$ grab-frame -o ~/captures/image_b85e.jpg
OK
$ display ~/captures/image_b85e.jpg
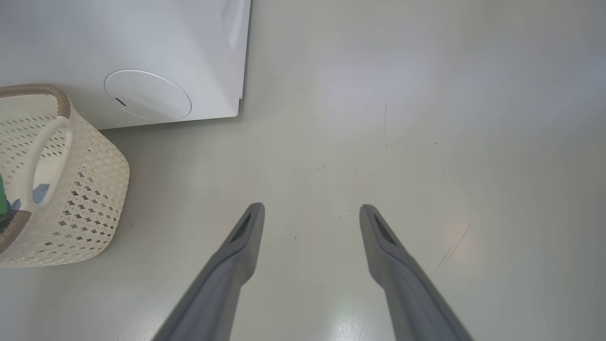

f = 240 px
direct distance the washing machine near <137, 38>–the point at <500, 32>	21.2 in.
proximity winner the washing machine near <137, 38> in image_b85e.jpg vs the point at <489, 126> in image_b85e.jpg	The washing machine near <137, 38> in image_b85e.jpg.
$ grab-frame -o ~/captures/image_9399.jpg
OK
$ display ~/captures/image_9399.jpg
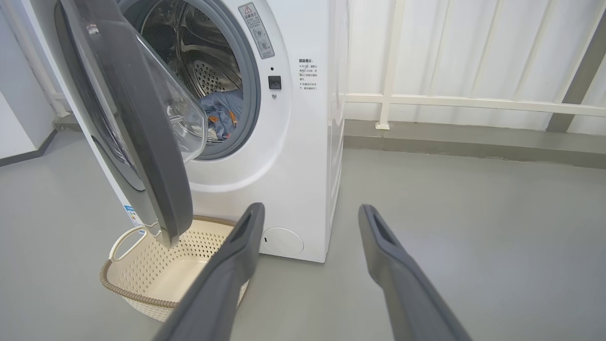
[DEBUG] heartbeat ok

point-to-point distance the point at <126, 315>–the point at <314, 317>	15.8 in.
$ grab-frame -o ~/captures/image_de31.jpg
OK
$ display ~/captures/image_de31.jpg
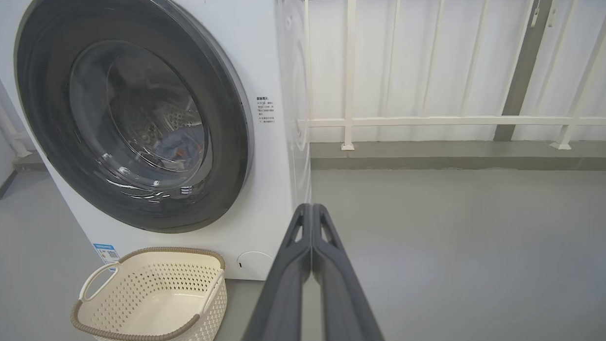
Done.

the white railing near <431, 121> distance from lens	43.5 in.
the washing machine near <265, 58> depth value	14.6 in.
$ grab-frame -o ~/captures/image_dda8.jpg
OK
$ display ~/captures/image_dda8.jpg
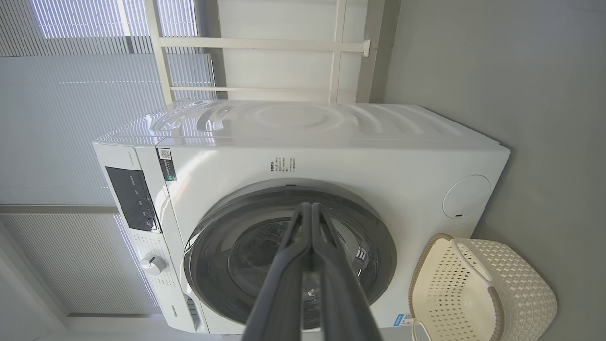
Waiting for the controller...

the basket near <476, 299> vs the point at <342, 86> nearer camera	The basket near <476, 299>.
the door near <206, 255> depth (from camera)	18.8 in.
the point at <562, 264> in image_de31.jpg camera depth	23.3 in.
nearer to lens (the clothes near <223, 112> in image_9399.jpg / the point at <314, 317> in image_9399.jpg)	The point at <314, 317> in image_9399.jpg.
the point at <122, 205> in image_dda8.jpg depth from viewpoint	18.8 in.
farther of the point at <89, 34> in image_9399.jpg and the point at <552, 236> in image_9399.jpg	The point at <552, 236> in image_9399.jpg.
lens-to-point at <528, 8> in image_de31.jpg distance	35.4 in.
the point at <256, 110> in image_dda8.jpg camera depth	24.6 in.
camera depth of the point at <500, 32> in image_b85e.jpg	15.6 in.
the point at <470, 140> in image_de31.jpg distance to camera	47.1 in.
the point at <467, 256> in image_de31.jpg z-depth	25.6 in.
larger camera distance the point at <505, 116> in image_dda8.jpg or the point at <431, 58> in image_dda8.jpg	The point at <431, 58> in image_dda8.jpg.
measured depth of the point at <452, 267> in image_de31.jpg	24.4 in.
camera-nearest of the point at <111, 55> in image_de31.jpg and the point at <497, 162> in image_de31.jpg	The point at <111, 55> in image_de31.jpg.
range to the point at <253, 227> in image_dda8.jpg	18.8 in.
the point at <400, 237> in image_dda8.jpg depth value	20.1 in.
